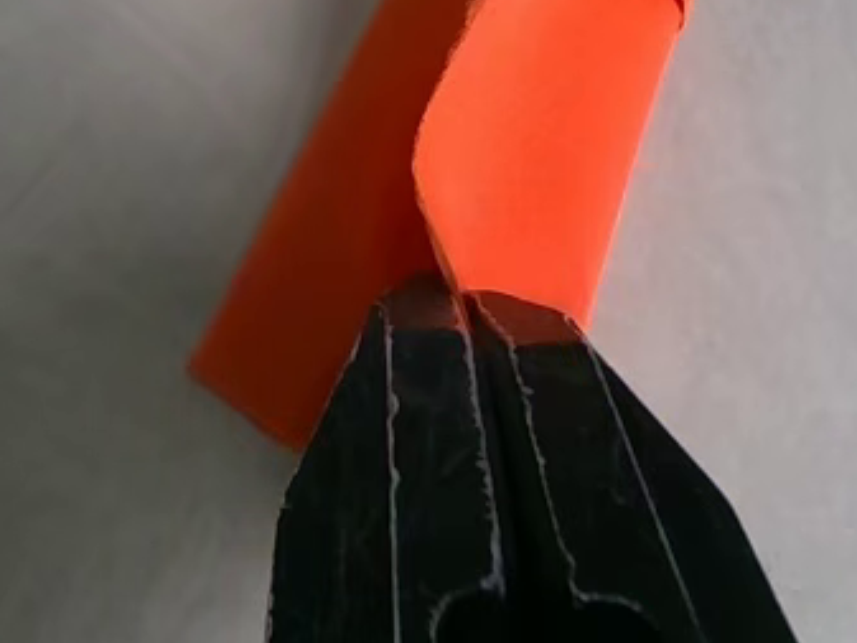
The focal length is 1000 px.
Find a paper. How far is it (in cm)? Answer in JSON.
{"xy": [514, 49], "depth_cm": 12.0}
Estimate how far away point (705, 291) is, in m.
0.15
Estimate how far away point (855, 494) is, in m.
0.16
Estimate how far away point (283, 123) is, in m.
0.11
